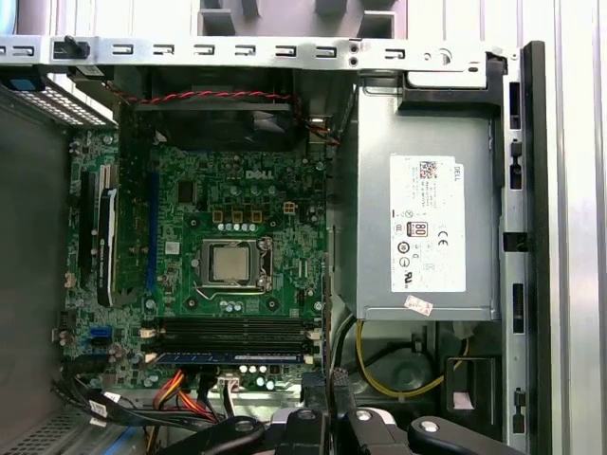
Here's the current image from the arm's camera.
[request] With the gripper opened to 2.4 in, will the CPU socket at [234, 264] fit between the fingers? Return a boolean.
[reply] true
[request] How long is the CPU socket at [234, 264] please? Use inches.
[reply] 2.6
